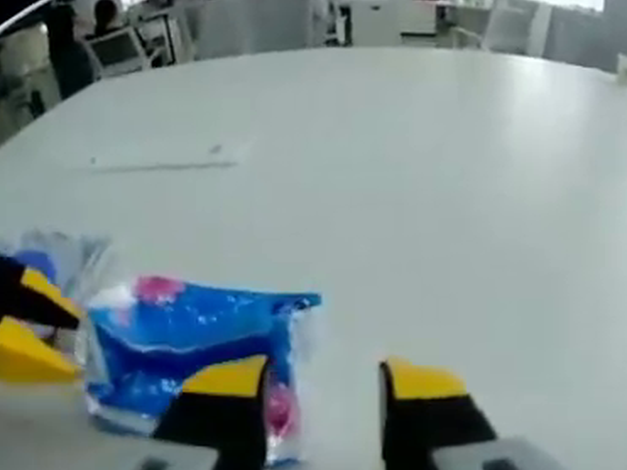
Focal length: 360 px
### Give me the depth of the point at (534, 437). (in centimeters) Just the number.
13.6

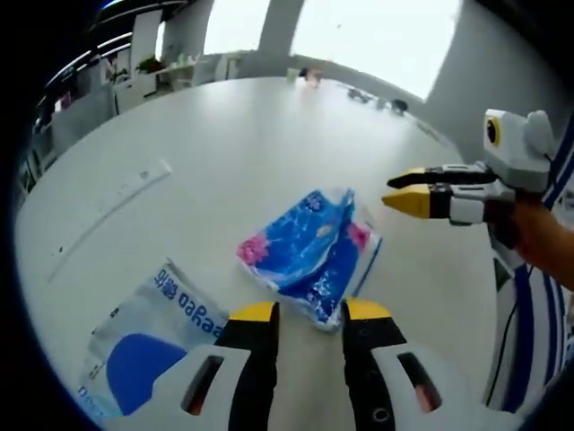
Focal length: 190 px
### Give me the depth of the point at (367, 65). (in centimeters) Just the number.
144.0

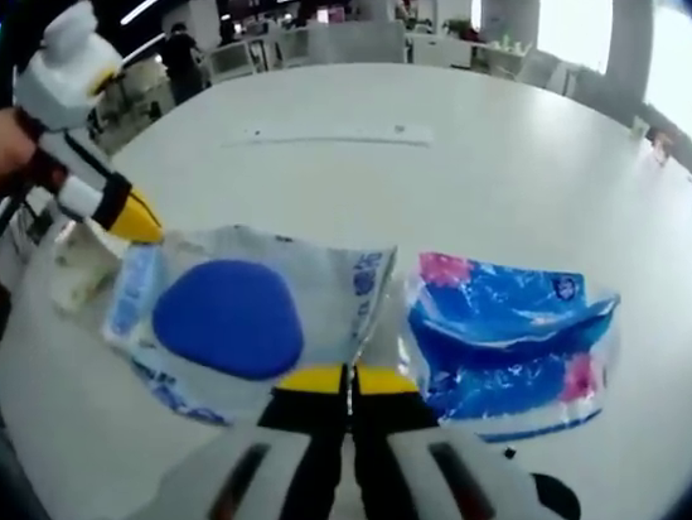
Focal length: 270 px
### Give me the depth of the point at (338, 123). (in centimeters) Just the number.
33.2

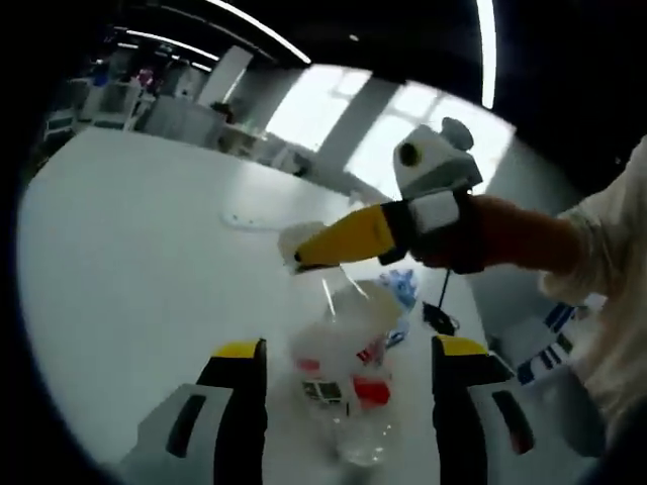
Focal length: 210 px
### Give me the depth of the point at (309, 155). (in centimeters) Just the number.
322.2

